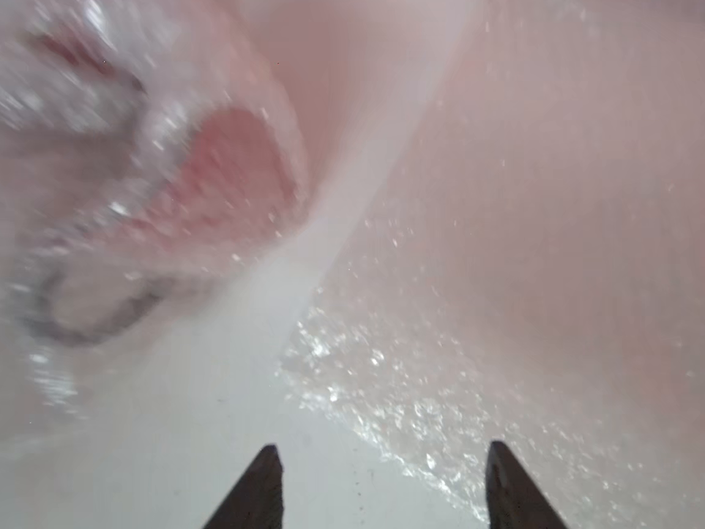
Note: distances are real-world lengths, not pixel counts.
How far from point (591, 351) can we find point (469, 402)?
61mm

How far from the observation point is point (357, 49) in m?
0.245

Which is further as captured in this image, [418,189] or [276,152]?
[418,189]

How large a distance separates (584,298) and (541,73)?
0.119 m

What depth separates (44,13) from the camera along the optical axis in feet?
0.539

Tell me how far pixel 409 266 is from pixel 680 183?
0.143 metres

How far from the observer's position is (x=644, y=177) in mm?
195

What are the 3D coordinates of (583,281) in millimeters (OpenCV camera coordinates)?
(113, 8, 191)

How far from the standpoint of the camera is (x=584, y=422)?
0.180 m

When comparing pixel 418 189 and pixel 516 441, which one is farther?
pixel 418 189

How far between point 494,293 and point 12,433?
9.85 inches

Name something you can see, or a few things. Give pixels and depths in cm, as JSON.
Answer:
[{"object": "red mug", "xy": [233, 163], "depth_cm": 16.4}, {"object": "flat bubble wrap sheet", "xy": [677, 215], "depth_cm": 18.9}]

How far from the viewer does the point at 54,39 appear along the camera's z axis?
0.548 feet

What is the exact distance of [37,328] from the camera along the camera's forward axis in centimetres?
15.2

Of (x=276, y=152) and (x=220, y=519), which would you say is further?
(x=276, y=152)

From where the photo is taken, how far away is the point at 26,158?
15.7cm

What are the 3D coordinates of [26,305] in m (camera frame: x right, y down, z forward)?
(-0.105, 0.012, 0.146)

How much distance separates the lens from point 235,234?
19.0 cm
